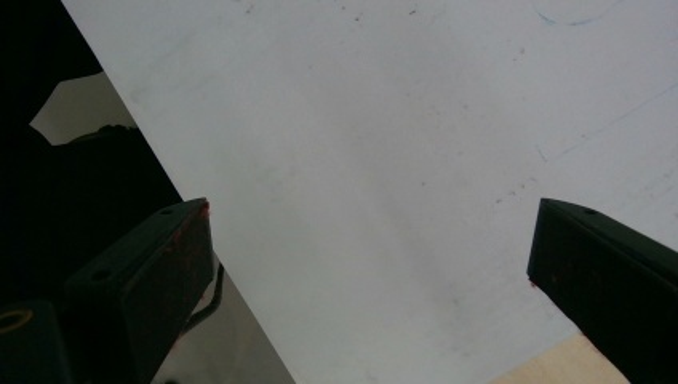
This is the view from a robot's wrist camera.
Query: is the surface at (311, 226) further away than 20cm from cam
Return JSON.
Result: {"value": true}
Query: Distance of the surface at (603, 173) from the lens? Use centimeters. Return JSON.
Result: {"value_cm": 28.7}
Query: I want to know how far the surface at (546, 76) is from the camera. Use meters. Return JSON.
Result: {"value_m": 0.286}
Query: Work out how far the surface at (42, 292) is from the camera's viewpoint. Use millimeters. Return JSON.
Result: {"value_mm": 392}
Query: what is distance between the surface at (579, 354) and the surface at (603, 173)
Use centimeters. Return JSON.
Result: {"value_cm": 15.6}
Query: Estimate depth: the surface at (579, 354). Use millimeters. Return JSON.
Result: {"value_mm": 298}
